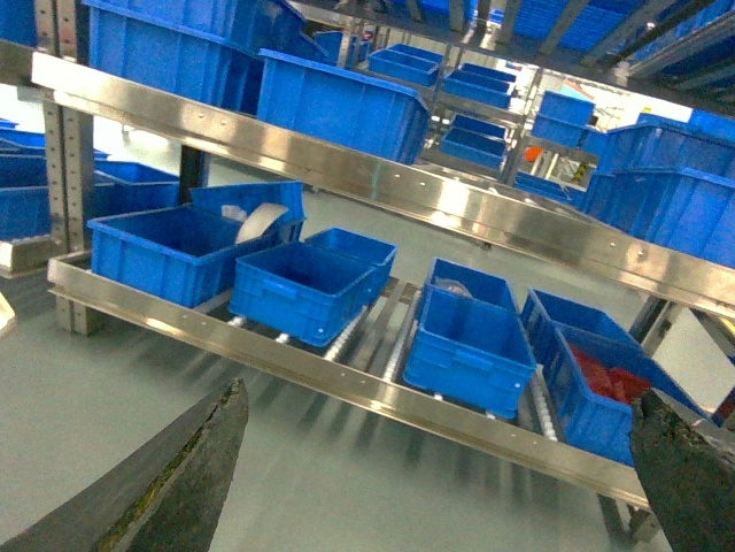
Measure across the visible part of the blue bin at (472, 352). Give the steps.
Real span: about 32.2 cm
Edge pixels: (415, 333), (532, 372)
Apparent span = sqrt((532 - 415)^2 + (372 - 333)^2) = 123 px
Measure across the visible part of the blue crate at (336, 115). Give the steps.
Real span: about 14.9 cm
Edge pixels: (330, 141), (349, 71)
Apparent span = sqrt((349 - 330)^2 + (141 - 71)^2) = 73 px
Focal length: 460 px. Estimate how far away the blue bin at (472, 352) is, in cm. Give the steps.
Distance from the camera = focal length * real span / apparent span = 460 * 32.2 / 123 = 120.4 cm
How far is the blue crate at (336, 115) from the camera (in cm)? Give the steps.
Distance from the camera = focal length * real span / apparent span = 460 * 14.9 / 73 = 93.9 cm
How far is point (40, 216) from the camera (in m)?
1.455
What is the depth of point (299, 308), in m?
1.303
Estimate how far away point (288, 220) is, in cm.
190.2
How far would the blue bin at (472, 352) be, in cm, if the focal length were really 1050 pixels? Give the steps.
Distance from the camera = focal length * real span / apparent span = 1050 * 32.2 / 123 = 274.9 cm
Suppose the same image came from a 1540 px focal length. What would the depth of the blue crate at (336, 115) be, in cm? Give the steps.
Distance from the camera = focal length * real span / apparent span = 1540 * 14.9 / 73 = 314.3 cm
